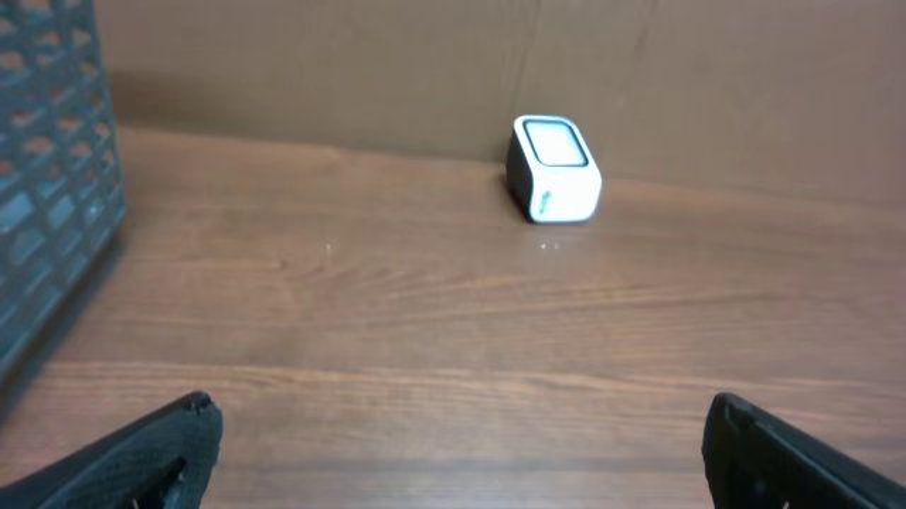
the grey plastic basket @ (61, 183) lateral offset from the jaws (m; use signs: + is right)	-0.250
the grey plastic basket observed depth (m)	0.290
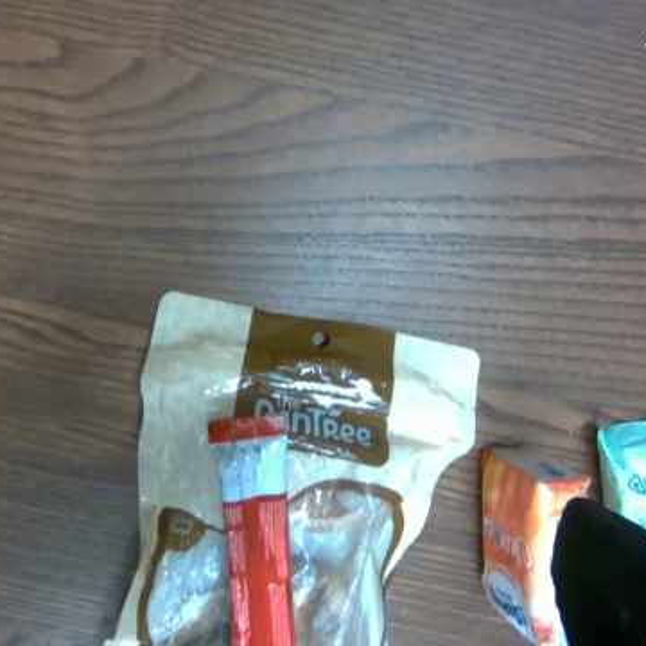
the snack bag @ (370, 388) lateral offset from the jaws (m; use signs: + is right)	0.060
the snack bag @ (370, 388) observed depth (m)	0.265
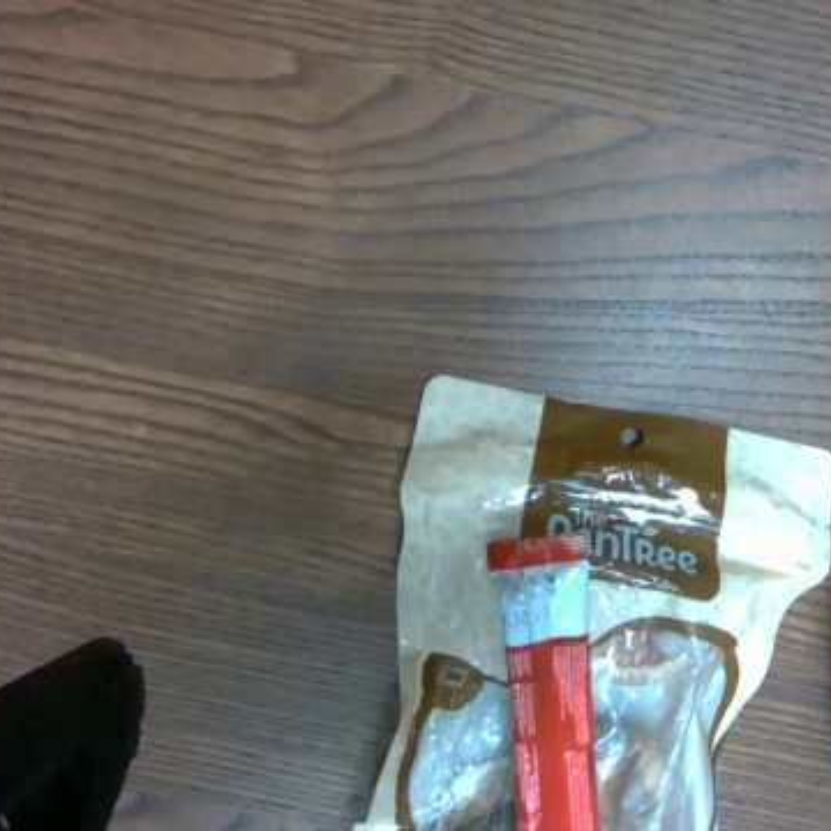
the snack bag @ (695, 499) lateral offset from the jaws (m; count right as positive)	0.060
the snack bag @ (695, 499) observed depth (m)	0.265
